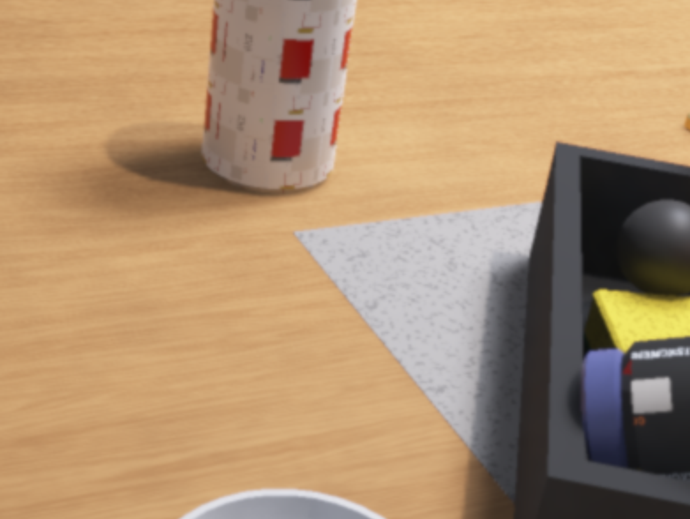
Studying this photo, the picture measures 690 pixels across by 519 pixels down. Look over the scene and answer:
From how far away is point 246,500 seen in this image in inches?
18.90

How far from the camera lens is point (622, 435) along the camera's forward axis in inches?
18.75

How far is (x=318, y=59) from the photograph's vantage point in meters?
0.734

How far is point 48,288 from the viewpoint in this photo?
0.655 meters

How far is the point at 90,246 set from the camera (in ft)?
2.285

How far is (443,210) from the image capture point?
2.582ft

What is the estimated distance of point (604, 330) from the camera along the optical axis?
0.633 meters
